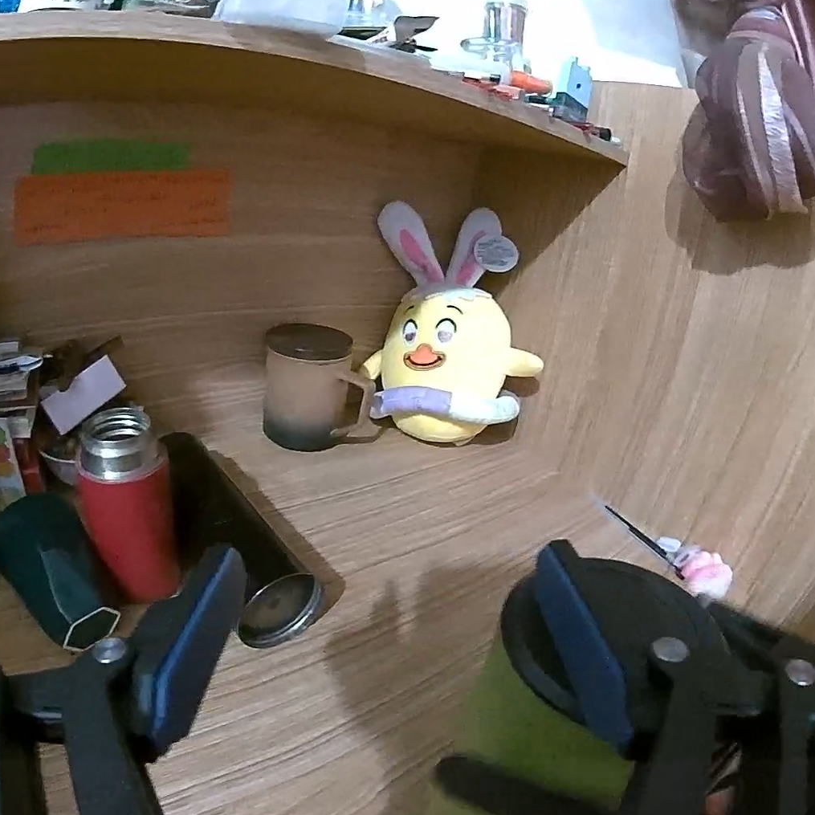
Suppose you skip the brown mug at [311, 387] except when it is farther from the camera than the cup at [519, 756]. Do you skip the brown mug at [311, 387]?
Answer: no
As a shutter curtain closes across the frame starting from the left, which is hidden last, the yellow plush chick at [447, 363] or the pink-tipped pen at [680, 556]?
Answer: the pink-tipped pen
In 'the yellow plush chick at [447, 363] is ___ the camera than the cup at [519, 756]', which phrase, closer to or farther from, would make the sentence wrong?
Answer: closer to
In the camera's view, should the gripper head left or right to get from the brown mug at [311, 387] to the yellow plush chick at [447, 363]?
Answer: right
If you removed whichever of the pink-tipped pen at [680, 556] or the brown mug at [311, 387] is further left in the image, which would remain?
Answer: the pink-tipped pen
